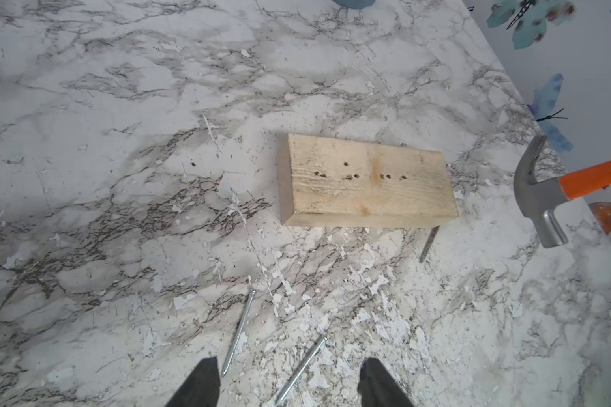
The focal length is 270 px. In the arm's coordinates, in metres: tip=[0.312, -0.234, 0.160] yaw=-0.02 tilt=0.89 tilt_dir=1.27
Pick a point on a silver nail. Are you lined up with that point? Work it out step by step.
Silver nail: at (323, 338)
Spot straight below the gripper: (228, 347)
Offset right in the picture ≈ 0.087 m
Offset up in the picture ≈ 0.005 m
Picture right, in the arm's axes = (cos(yaw), sin(yaw)) = (cos(-0.02), sin(-0.02)) = (1.000, -0.020)
Picture up, in the arm's axes = (-sin(yaw), cos(yaw)) = (0.020, 1.000)
Move = offset right × picture right + offset up × picture up = 0.087 × (1.000, -0.020) + 0.005 × (0.020, 1.000) = (0.087, 0.003) m
Target = tip + move = (0.312, -0.234) + (0.087, 0.003) = (0.399, -0.231) m
Length of the move = √(0.087² + 0.003²) = 0.087 m
Lined up (within 0.02 m)? 0.087 ≥ 0.02, so no
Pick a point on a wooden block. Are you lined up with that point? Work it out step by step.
Wooden block: at (347, 182)
Spot straight below the gripper: (228, 347)
Offset right in the picture ≈ 0.101 m
Offset up in the picture ≈ 0.139 m
Picture right, in the arm's axes = (cos(yaw), sin(yaw)) = (cos(-0.02), sin(-0.02)) = (1.000, -0.020)
Picture up, in the arm's axes = (-sin(yaw), cos(yaw)) = (0.020, 1.000)
Move = offset right × picture right + offset up × picture up = 0.101 × (1.000, -0.020) + 0.139 × (0.020, 1.000) = (0.104, 0.137) m
Target = tip + move = (0.312, -0.234) + (0.104, 0.137) = (0.416, -0.097) m
Length of the move = √(0.104² + 0.137²) = 0.172 m
Lined up (within 0.02 m)? 0.172 ≥ 0.02, so no
